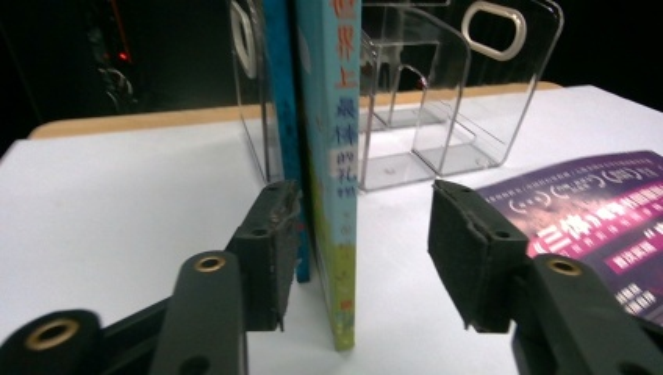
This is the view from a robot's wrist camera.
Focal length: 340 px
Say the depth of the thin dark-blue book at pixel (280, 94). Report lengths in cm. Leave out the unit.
19.0
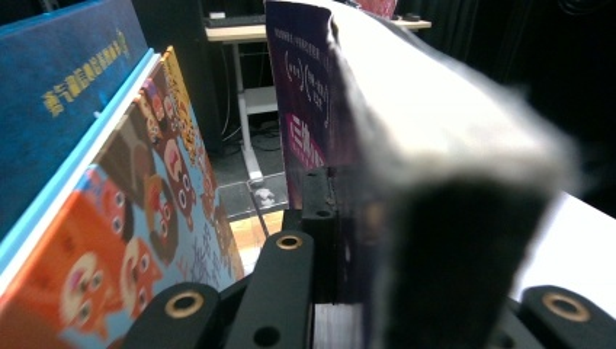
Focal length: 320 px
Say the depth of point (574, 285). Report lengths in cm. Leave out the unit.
43.9
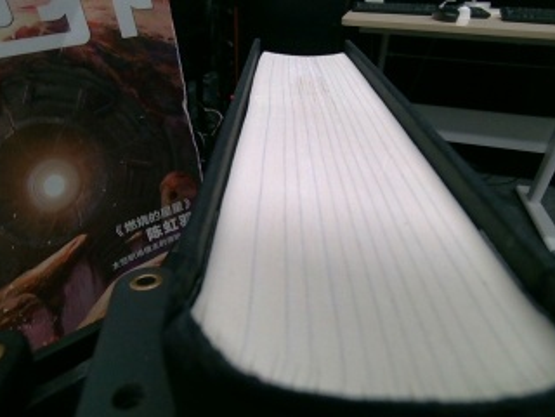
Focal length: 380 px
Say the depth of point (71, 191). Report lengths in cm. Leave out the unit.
15.6
